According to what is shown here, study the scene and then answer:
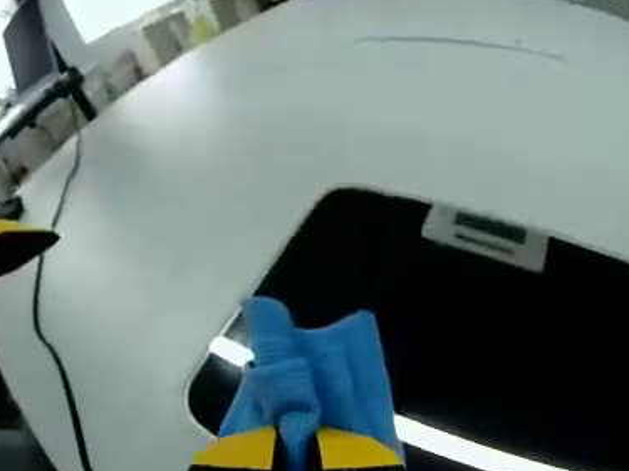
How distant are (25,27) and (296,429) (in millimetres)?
961

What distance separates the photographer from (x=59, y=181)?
0.398m

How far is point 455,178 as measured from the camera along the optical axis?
213mm

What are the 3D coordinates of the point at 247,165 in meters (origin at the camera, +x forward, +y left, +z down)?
(0.276, 0.053, -0.057)

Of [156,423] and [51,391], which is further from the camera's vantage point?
[51,391]

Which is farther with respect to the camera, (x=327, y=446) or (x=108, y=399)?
(x=108, y=399)

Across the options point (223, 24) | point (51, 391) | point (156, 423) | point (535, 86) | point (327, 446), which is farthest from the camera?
point (223, 24)

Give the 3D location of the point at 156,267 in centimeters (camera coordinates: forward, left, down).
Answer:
(21.8, 10.5, 2.0)

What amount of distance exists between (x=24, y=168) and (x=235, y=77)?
4.090 m

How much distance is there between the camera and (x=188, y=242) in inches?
8.97

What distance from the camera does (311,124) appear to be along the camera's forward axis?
0.298 meters

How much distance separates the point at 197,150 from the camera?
1.053ft

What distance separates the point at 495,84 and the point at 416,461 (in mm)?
331

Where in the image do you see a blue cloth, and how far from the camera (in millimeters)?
(311, 372), 114 millimeters

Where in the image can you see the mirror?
[512, 347]

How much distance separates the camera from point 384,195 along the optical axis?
20.8 centimetres

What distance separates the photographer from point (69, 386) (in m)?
0.164

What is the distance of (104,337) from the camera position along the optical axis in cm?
18.5

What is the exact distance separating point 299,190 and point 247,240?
5.1 cm
